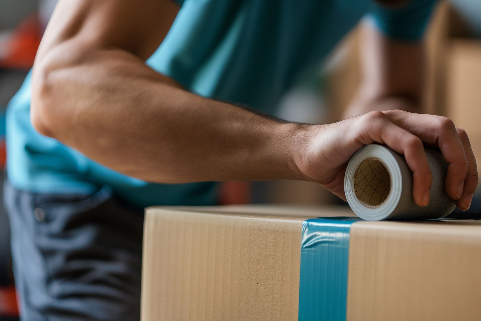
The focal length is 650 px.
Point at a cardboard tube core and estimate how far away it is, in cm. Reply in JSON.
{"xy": [372, 182], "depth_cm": 59.0}
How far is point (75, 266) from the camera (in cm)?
87.8
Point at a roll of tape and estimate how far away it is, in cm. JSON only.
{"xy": [393, 186], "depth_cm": 54.2}
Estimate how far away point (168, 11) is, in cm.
74.7
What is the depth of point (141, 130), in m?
0.642
